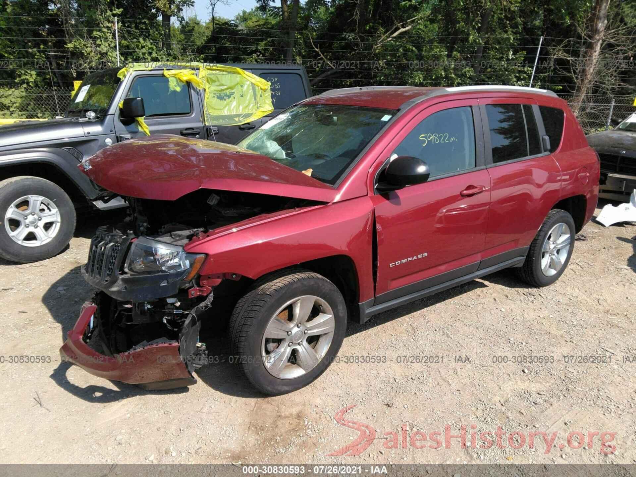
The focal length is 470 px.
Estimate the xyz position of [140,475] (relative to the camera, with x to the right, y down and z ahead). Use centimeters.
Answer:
(-94, 125, 250)

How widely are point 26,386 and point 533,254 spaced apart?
4328 millimetres

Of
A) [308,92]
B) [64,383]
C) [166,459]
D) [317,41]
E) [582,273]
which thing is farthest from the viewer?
[317,41]

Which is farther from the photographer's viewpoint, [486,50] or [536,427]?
[486,50]

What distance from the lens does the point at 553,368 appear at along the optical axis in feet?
11.7

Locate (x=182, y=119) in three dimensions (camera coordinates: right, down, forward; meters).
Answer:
(-1.76, -1.55, 6.13)

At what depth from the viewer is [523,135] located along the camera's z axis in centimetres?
421

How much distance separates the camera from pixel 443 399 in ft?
10.5

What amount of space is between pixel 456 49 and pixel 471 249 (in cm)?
1149

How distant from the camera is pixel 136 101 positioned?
541 centimetres

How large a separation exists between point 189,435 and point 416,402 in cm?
146

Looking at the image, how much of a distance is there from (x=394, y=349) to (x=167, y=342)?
1.80 meters

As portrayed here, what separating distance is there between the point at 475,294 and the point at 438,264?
1.22 meters

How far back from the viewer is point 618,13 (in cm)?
1538

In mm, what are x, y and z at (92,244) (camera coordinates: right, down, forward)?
(-1529, 42, 3219)

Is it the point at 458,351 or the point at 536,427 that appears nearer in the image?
the point at 536,427

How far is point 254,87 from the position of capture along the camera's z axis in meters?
6.79

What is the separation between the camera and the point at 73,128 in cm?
532

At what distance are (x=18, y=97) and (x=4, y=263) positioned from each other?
898 centimetres

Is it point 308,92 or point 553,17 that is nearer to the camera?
point 308,92

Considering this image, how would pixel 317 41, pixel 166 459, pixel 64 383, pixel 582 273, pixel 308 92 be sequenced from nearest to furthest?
pixel 166 459
pixel 64 383
pixel 582 273
pixel 308 92
pixel 317 41

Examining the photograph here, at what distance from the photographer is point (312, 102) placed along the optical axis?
169 inches

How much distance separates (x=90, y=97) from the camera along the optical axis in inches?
237
